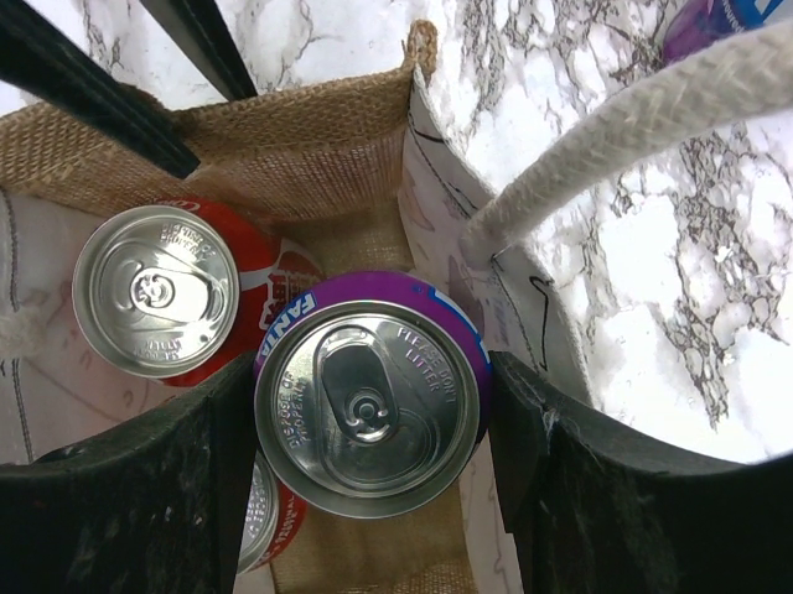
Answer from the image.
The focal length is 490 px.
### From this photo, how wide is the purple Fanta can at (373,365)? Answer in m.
approximately 0.058 m

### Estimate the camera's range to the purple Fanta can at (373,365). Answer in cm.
approximately 11.6 cm

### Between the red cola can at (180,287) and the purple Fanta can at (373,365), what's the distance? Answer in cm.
approximately 7.3 cm

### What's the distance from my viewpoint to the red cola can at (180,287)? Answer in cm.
approximately 15.0 cm

